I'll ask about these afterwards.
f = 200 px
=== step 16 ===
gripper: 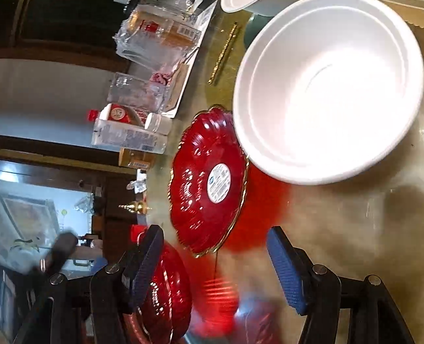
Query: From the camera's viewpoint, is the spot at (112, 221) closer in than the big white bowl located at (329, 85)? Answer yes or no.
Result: no
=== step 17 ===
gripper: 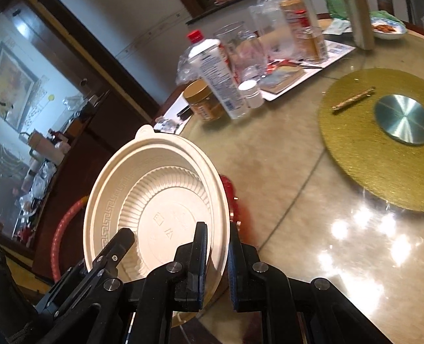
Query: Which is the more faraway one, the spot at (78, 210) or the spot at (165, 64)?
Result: the spot at (165, 64)
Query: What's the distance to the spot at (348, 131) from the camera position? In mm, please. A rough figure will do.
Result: 265mm
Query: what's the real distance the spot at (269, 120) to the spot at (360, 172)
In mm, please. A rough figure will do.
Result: 218mm
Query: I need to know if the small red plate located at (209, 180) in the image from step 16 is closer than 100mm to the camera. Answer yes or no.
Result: no
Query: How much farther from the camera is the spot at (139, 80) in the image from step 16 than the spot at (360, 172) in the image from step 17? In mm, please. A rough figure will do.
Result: 170mm
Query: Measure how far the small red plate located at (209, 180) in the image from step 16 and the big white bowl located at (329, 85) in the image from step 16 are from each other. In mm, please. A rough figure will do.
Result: 168mm
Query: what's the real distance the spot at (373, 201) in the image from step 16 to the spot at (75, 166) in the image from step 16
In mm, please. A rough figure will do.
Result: 1737mm
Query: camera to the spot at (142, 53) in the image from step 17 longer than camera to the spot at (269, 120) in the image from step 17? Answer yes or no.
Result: yes
